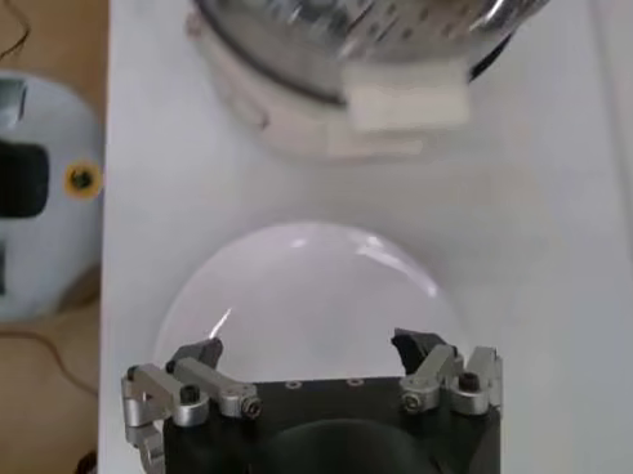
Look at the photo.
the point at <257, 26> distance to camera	11.3 inches
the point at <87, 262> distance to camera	37.8 inches
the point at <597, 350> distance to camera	19.5 inches
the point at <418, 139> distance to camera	13.9 inches
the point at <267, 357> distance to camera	16.8 inches
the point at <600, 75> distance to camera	22.2 inches
